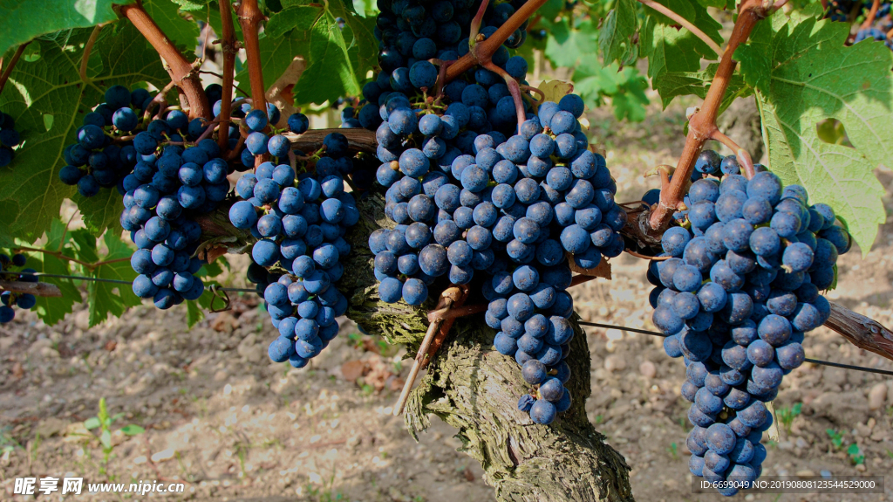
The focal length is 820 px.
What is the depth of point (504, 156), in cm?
47.5
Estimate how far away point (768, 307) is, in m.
0.442
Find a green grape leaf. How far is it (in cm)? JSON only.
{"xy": [817, 95], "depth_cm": 46.9}
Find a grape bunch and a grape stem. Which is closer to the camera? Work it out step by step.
Grape bunch: pixel (741, 306), depth ≈ 43.5 cm
Grape stem: pixel (426, 342), depth ≈ 53.1 cm
Compare the depths: 43.5 < 53.1
Closer: grape bunch
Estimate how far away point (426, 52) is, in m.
0.504
